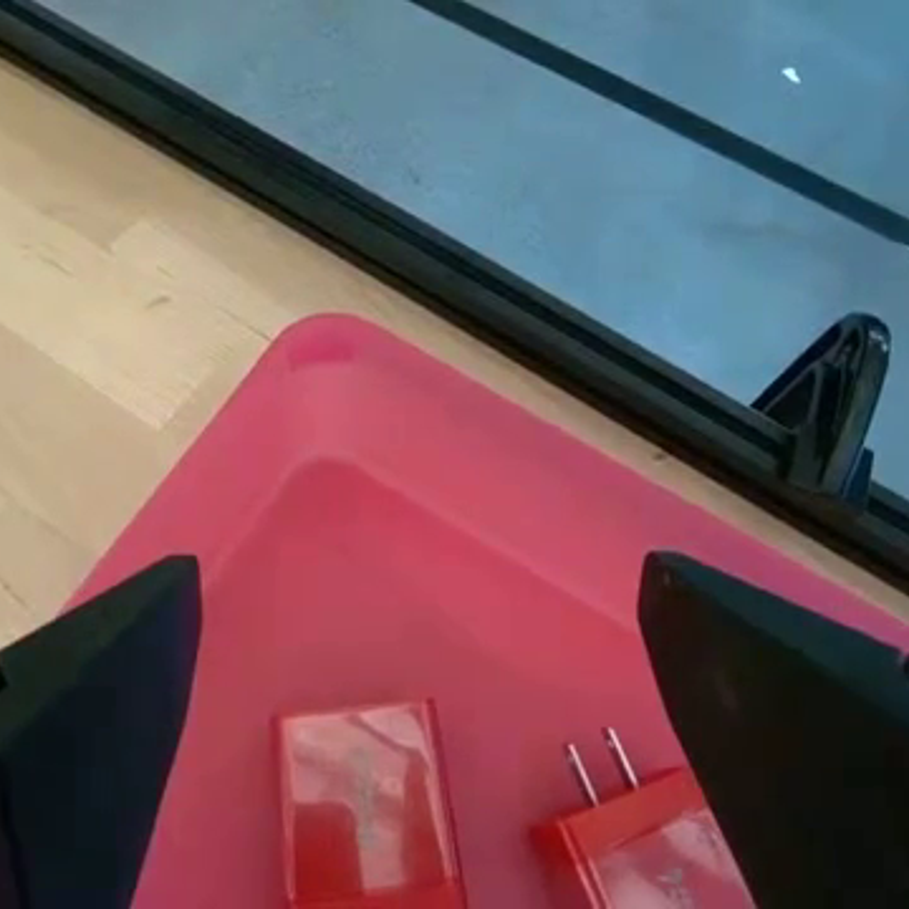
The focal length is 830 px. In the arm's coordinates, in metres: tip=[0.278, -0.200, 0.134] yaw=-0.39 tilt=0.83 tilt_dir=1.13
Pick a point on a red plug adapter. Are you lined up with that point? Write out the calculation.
Red plug adapter: pixel (367, 821)
Where the gripper would land if lowered straight down: (369, 732)
Error right in the picture ~ -0.001 m
Error up in the picture ~ -0.021 m
Picture right, in the arm's axes = (cos(yaw), sin(yaw)) = (cos(-0.39), sin(-0.39)) = (0.925, -0.380)
Picture up, in the arm's axes = (-sin(yaw), cos(yaw)) = (0.380, 0.925)
Move = error right * picture right + error up * picture up = -0.001 * (0.925, -0.380) + (-0.021) * (0.380, 0.925) = (-0.009, -0.019) m
New position = tip + move = (0.278, -0.200) + (-0.009, -0.019) = (0.269, -0.219) m
Length of the move = sqrt((-0.009)**2 + (-0.019)**2) = 0.021 m
Lined up (within 0.02 m)? 0.021 >= 0.02, so no
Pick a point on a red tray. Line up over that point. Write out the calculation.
Red tray: pixel (422, 539)
Where the gripper would land if lowered straight down: (369, 732)
Error right in the picture ~ 0.020 m
Error up in the picture ~ 0.065 m
Picture right, in the arm's axes = (cos(yaw), sin(yaw)) = (cos(-0.39), sin(-0.39)) = (0.925, -0.380)
Picture up, in the arm's axes = (-sin(yaw), cos(yaw)) = (0.380, 0.925)
Move = error right * picture right + error up * picture up = 0.020 * (0.925, -0.380) + 0.065 * (0.380, 0.925) = (0.043, 0.053) m
New position = tip + move = (0.278, -0.200) + (0.043, 0.053) = (0.321, -0.147) m
Length of the move = sqrt(0.043**2 + 0.053**2) = 0.068 m
Lined up before moving (within 0.02 m)? 0.068 >= 0.02, so no
